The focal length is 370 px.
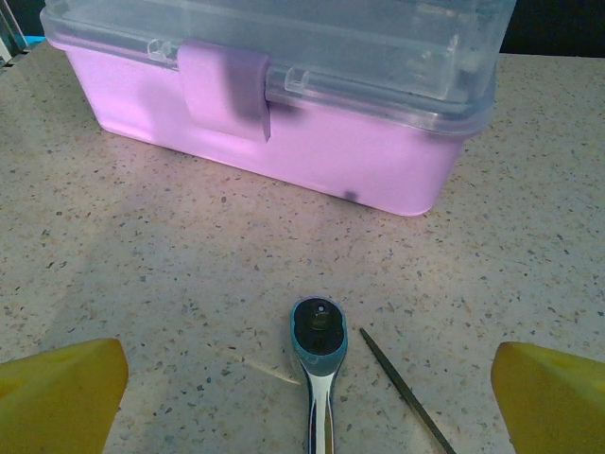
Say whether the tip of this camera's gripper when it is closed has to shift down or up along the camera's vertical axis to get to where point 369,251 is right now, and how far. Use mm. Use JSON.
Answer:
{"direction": "up", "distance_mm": 20}

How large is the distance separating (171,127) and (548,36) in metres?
0.426

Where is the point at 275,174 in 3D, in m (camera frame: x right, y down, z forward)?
(-0.017, -0.034, 0.239)

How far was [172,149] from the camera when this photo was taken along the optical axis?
0.265 metres

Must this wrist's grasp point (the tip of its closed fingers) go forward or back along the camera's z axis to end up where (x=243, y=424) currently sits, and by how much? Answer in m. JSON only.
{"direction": "forward", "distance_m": 0.057}

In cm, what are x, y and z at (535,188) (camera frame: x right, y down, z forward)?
(16.3, -2.6, 25.5)

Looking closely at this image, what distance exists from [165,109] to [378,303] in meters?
0.173

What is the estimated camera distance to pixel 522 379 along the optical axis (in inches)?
3.18

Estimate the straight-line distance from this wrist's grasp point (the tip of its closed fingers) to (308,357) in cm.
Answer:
6.4

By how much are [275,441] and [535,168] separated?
25.6 cm

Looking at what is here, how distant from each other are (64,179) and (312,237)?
0.557ft

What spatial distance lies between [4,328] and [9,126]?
183 millimetres

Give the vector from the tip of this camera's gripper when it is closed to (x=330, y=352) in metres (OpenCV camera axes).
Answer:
(0.011, 0.019, 0.062)

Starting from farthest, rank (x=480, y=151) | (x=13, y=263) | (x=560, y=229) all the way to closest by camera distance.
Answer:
(x=480, y=151) > (x=560, y=229) > (x=13, y=263)

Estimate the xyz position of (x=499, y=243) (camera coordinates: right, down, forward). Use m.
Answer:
(0.119, 0.010, 0.220)

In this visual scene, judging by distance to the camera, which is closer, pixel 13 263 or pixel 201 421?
pixel 201 421

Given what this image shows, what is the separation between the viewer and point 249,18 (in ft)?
0.609

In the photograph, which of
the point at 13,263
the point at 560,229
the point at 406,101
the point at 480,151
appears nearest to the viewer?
the point at 406,101

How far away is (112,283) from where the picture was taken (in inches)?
7.52

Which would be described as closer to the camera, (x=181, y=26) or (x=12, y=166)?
(x=181, y=26)

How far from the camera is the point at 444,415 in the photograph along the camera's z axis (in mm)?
155

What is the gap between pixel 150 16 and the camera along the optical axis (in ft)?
0.658

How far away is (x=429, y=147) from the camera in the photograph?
18.4 centimetres

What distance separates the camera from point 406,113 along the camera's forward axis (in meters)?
0.172

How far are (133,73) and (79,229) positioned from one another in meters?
0.097

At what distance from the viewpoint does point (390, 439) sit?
14.8cm

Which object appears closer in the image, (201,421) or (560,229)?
(201,421)
